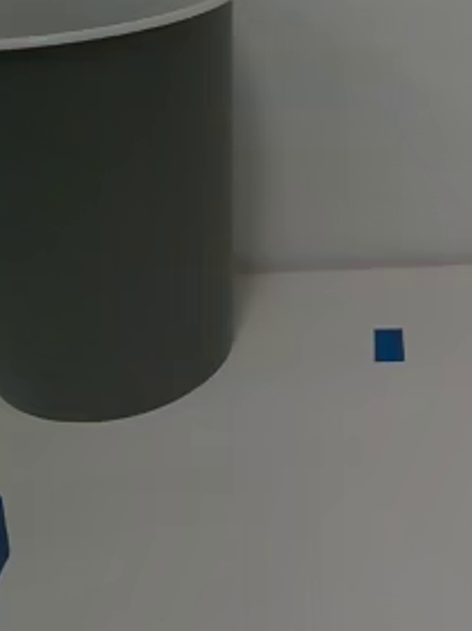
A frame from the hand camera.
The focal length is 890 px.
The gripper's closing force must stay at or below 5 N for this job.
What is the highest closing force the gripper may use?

The gripper may use a closing force of up to 5 N.

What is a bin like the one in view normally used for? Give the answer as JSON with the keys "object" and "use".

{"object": "bin", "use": "holding trash or other loose items"}

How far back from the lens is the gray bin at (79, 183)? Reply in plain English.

The z-distance from the camera to the gray bin at (79, 183) is 44.0 centimeters.

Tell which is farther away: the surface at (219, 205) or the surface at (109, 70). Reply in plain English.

Of the two, the surface at (219, 205) and the surface at (109, 70), the farther is the surface at (219, 205).

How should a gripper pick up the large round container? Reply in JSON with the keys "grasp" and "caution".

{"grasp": "pinch the wall at the rim, with one finger inside and one outside", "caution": "lift it slowly and keep it upright in case there is something inside"}

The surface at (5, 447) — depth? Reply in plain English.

From the lens, the surface at (5, 447) is about 52.8 centimeters away.

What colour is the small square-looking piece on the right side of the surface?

Dark blue

